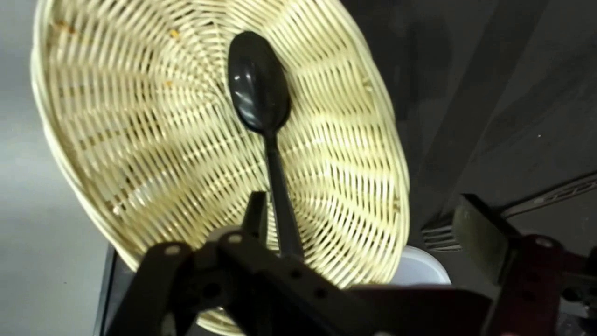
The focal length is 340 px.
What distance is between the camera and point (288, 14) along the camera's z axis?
173mm

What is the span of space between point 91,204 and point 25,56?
97 millimetres

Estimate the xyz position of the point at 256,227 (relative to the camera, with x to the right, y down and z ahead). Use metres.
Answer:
(-0.015, 0.021, 0.124)

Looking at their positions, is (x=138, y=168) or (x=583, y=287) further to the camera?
(x=138, y=168)

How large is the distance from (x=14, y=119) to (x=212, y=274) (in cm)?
18.8

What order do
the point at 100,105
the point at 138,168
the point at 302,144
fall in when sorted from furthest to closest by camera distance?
1. the point at 302,144
2. the point at 138,168
3. the point at 100,105

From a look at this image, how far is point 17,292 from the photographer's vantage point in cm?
25.6

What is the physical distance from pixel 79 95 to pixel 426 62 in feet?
0.66

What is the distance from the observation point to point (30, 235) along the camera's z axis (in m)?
0.24

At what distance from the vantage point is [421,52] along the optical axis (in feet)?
0.71

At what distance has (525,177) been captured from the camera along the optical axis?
0.840 ft

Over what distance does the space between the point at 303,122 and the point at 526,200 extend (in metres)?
0.18

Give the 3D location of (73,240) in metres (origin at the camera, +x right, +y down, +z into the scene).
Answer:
(-0.160, 0.052, 0.244)

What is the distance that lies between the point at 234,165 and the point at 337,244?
8.7 centimetres

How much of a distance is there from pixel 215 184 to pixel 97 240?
0.10 m

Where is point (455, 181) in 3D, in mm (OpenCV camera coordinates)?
(115, 10, 253)

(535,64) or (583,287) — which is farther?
(535,64)

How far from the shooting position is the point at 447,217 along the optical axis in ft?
0.86

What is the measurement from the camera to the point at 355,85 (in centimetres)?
17.5

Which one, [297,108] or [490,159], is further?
[490,159]

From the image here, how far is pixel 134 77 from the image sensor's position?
7.52 inches

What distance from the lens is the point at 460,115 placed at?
23.5cm

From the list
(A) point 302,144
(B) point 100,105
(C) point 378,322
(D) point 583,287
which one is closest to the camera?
(C) point 378,322
